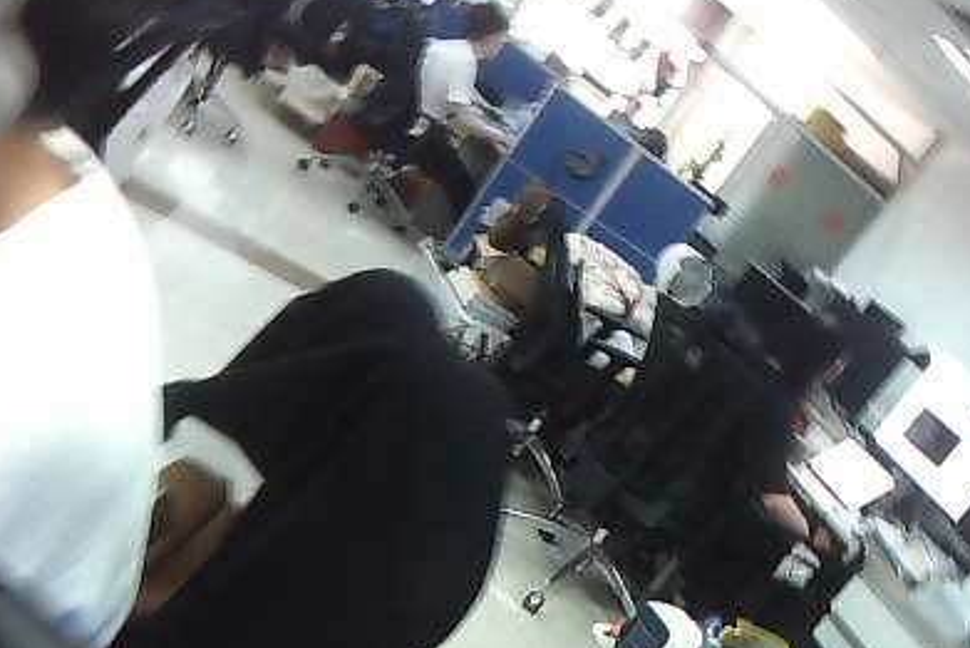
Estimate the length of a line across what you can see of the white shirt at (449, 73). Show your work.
Physical size: about 39.7 cm
Opposite edges: (449, 40), (449, 117)
Size in the image = 117 - 40 = 77 px
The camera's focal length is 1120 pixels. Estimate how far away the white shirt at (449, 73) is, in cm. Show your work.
Distance from the camera = focal length * physical size / size in the image = 1120 * 39.7 / 77 = 577.5 cm
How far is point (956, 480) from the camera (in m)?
3.87
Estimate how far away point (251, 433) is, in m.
1.07
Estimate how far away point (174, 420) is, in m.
1.11
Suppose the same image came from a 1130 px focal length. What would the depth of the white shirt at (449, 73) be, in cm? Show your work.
Distance from the camera = focal length * physical size / size in the image = 1130 * 39.7 / 77 = 582.6 cm
